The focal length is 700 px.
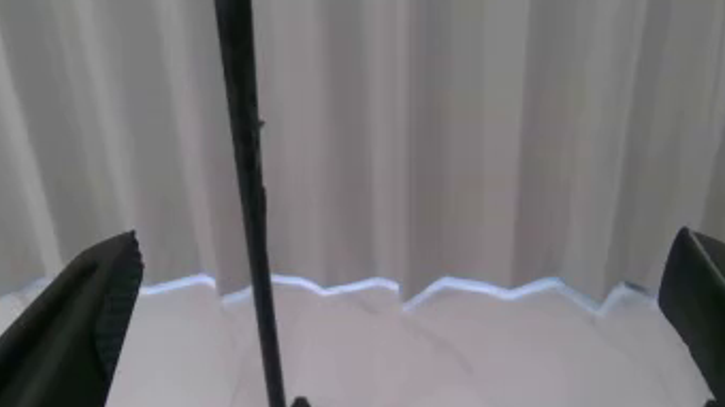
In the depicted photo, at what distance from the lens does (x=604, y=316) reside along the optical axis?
4.834ft

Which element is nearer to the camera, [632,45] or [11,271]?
[632,45]

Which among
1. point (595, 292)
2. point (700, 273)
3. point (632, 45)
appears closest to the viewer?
point (700, 273)

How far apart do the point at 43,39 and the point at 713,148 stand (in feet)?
4.408

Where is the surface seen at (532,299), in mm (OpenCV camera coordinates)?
(380, 217, 1537)

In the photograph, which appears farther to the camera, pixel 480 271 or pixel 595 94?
pixel 480 271

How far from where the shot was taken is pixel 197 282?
5.265 ft

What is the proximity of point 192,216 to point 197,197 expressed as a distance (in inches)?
2.21

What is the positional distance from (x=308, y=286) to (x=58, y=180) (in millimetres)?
598

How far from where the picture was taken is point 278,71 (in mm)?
1418

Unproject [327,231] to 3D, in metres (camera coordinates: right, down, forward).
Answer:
(-0.076, 0.065, 1.533)

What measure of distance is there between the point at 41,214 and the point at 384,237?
2.519 feet

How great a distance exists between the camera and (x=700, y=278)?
20.9 cm

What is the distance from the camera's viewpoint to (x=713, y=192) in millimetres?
1419

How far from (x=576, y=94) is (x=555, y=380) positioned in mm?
565

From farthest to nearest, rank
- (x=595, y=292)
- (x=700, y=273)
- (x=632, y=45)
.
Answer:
(x=595, y=292) → (x=632, y=45) → (x=700, y=273)

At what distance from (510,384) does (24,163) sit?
1.112 metres

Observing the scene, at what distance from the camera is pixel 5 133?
4.841 ft

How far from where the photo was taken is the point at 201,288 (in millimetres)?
1590

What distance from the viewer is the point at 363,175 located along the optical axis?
59.14 inches

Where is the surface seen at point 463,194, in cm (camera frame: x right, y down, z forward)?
(22.1, -1.5, 151.4)

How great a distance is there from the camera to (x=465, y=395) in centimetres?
124.8

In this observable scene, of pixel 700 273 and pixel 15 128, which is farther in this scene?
pixel 15 128
